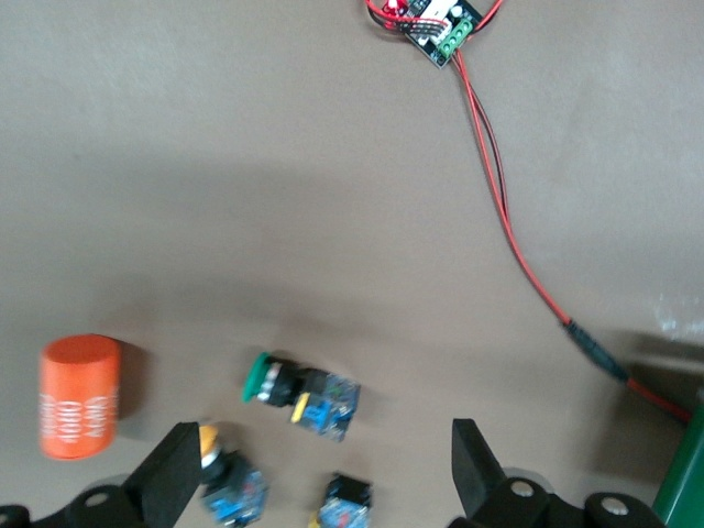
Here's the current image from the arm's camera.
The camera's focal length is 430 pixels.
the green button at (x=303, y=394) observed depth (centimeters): 29.3
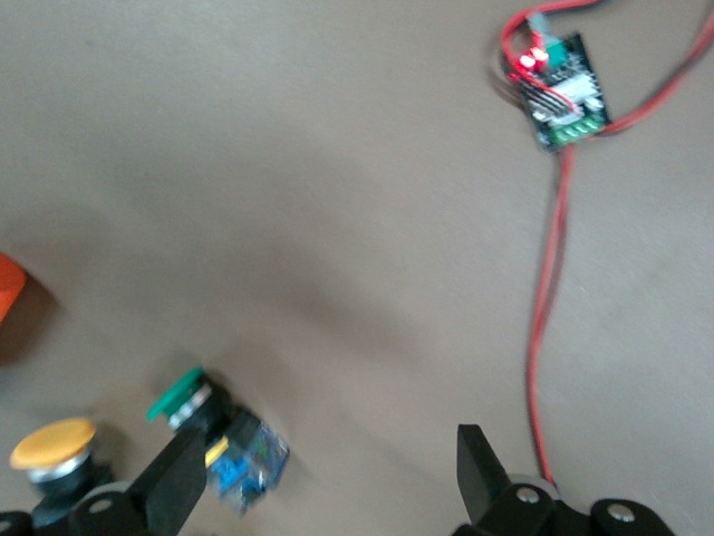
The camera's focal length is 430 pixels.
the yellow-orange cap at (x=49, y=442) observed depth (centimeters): 24.4
